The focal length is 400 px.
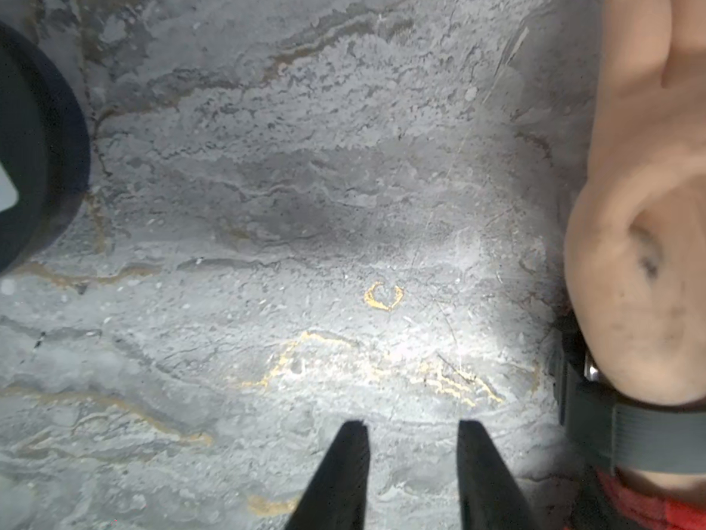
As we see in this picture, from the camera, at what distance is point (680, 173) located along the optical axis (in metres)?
0.09

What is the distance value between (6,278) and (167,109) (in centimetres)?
7.4

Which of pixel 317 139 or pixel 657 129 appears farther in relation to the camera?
pixel 317 139

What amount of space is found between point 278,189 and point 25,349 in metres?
0.10

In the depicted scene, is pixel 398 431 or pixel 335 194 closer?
pixel 335 194

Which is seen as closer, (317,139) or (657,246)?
(657,246)

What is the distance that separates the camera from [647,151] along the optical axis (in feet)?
0.29

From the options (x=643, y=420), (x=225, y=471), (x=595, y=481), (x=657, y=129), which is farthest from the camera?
(x=225, y=471)

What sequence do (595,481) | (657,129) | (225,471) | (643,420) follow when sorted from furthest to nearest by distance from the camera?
(225,471) → (595,481) → (643,420) → (657,129)

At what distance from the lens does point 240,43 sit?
13.2 cm

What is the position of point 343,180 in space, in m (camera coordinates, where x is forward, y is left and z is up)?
(0.144, 0.003, 0.029)

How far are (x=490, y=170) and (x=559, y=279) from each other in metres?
0.05

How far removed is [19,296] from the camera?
0.15 meters

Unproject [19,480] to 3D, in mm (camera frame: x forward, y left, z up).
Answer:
(170, 115, -70)

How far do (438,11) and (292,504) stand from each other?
0.611 ft

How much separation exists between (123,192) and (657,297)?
169 millimetres

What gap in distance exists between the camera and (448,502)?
0.18 meters

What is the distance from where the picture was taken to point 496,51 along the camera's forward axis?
13.2 cm

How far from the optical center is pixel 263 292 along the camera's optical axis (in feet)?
0.51

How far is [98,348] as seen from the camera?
6.23 inches

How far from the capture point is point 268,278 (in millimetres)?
153

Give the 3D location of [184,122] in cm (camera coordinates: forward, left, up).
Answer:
(13.8, 5.4, 4.4)

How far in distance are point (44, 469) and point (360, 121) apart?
162 millimetres
